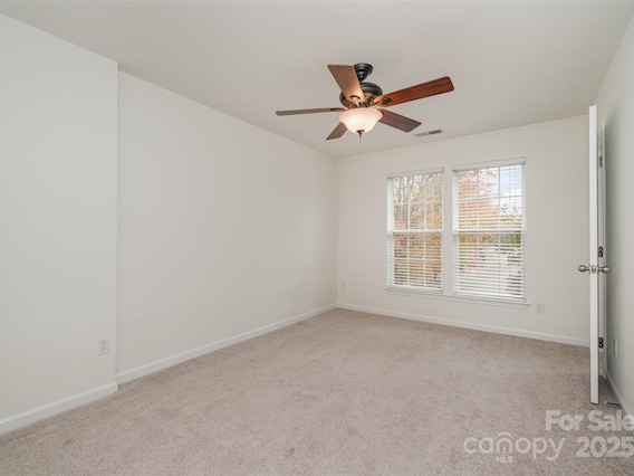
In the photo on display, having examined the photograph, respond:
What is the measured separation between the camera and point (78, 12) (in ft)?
6.56

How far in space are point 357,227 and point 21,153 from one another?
4297 mm

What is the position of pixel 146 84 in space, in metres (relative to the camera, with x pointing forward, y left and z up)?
(2.90, 1.52, 1.37)

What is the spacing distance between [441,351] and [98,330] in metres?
3.23

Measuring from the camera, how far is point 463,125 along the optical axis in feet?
13.4

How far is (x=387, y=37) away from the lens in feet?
7.47

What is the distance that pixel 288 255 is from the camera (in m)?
4.62

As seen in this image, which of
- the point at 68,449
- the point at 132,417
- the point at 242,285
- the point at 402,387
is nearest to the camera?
the point at 68,449

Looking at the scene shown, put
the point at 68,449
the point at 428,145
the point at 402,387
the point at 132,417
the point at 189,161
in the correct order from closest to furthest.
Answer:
the point at 68,449 < the point at 132,417 < the point at 402,387 < the point at 189,161 < the point at 428,145

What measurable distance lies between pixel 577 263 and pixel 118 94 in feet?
16.3

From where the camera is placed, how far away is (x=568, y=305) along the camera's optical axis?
394 cm

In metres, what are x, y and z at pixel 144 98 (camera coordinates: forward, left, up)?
(2.89, 1.54, 1.24)

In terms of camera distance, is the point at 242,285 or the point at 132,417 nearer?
the point at 132,417

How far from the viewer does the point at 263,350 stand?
11.7 feet

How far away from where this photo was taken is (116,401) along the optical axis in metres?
2.40

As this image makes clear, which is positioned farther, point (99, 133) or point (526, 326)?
point (526, 326)

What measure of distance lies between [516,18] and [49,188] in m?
3.25

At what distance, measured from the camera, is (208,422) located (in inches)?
84.2

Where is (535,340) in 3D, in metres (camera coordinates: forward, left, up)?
(4.05, -2.58, -1.21)

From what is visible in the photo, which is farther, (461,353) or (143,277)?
(461,353)

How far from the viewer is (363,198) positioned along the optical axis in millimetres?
5435

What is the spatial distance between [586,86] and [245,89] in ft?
10.1

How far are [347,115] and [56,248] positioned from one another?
227 cm
